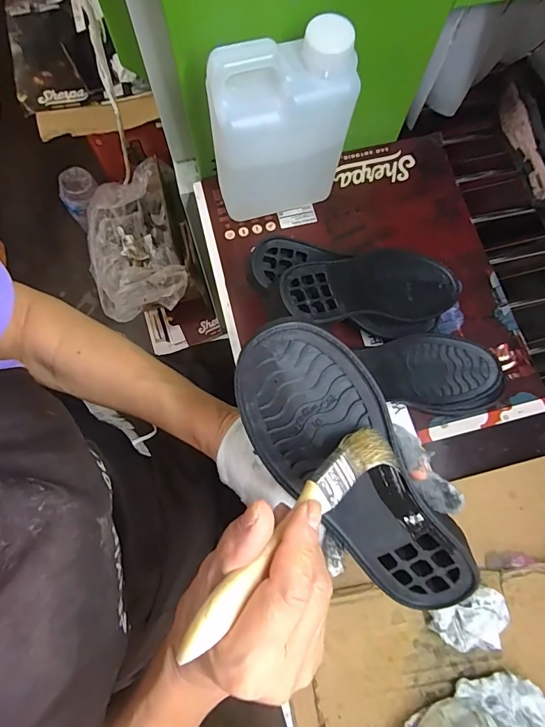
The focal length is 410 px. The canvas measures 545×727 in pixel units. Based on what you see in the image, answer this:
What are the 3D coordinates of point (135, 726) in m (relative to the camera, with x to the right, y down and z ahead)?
(-0.079, 0.210, 0.239)

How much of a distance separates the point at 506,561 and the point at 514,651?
7.7 centimetres

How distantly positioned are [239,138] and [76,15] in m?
1.096

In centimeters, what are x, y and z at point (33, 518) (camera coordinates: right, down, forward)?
(-10.5, 6.8, 18.2)

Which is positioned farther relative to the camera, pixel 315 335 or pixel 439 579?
pixel 439 579

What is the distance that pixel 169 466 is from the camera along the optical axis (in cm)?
41.1

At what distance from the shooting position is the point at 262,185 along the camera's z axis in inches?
17.24

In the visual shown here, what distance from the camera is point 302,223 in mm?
512

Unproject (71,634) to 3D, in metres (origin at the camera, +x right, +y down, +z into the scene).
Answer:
(-0.095, 0.128, 0.196)

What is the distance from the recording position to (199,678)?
231 mm

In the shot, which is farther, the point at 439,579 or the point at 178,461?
the point at 178,461

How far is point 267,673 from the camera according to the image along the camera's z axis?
18.1cm

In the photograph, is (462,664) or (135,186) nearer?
(462,664)

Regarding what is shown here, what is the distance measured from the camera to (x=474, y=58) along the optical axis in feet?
1.565

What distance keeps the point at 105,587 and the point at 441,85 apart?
61.0 centimetres

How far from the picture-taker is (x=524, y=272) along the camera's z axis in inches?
26.14

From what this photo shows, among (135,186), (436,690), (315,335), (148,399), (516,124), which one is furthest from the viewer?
(135,186)

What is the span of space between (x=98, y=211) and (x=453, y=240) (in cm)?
95.9

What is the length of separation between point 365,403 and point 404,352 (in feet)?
0.732

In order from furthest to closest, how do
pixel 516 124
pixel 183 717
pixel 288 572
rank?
pixel 516 124 > pixel 183 717 > pixel 288 572

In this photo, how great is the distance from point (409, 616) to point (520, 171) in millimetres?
577

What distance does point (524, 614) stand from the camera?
38.8cm

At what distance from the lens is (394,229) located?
51.1 cm
